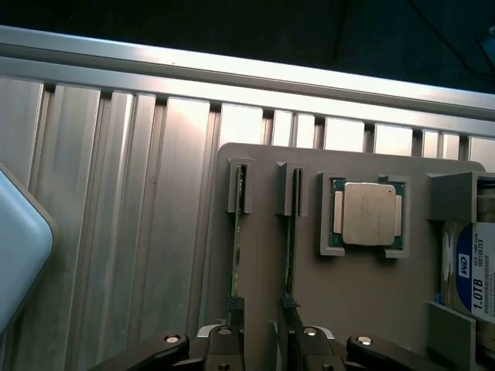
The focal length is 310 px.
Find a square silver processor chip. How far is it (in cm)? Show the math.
Pixel: (368, 218)
Endpoints: (367, 245), (370, 183)
Size in the image = sqrt((370 - 367)**2 + (245 - 183)**2) = 62 px
True size ~ 4.3 cm
Depth = focal length * true size / size in the image = 310 * 4.3 / 62 = 21.5 cm
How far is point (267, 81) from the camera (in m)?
0.23
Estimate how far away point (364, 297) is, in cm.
22.0
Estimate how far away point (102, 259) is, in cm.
21.5
